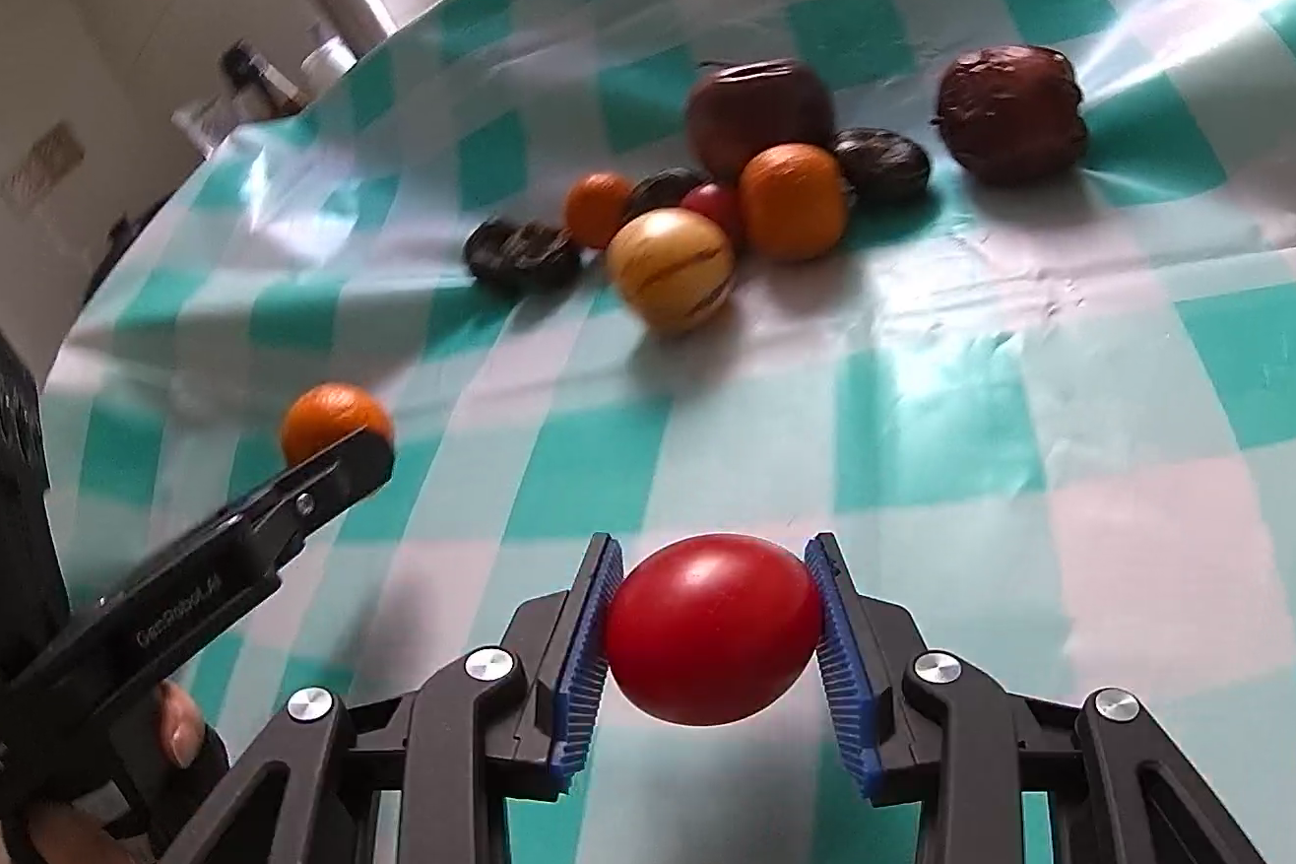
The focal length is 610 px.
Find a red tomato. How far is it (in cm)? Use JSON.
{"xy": [716, 622], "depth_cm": 9.0}
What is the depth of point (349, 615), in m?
0.203
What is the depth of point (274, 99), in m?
0.484
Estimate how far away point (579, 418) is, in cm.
22.2
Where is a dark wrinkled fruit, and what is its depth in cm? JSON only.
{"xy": [1011, 124], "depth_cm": 18.9}
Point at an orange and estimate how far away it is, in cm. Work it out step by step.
Location: (793, 186)
Endpoints: (742, 211), (844, 194)
Span in pixels = √((844 − 742)² + (211 − 194)²) = 103 px
True span ≈ 3.8 cm
Depth = focal length × true span / span in pixels = 610 × 3.8 / 103 = 22.5 cm
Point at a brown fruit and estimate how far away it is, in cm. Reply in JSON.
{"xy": [744, 110], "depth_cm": 22.6}
